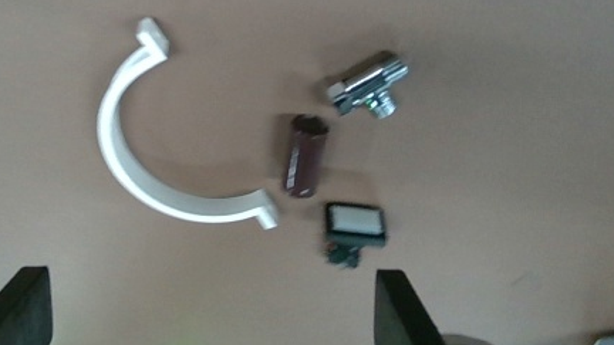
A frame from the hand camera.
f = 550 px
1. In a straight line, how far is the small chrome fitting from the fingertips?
Roughly 26.4 cm
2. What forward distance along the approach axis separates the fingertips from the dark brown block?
Roughly 25.5 cm
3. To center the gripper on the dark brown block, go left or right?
Right
